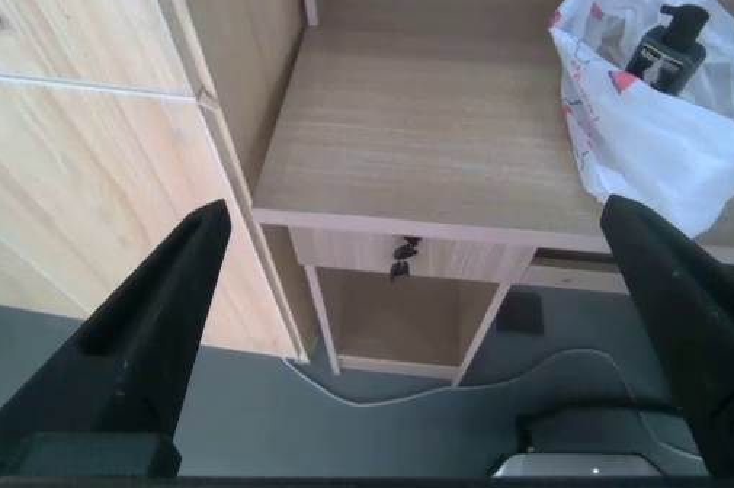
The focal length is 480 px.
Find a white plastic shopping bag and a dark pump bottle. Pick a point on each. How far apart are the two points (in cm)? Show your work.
White plastic shopping bag: pixel (670, 151), depth ~ 44.9 cm
Dark pump bottle: pixel (667, 58), depth ~ 51.9 cm
Difference in the image plane ~ 12.0 cm
Depth difference = 51.9 - 44.9 = 7.0 cm
Distance = sqrt(difference in the image plane**2 + depth difference**2) = sqrt(12.0**2 + 7.0**2) = 13.9 cm
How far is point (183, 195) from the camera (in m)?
0.588
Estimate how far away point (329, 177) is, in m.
0.538
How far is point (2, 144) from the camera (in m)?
0.559
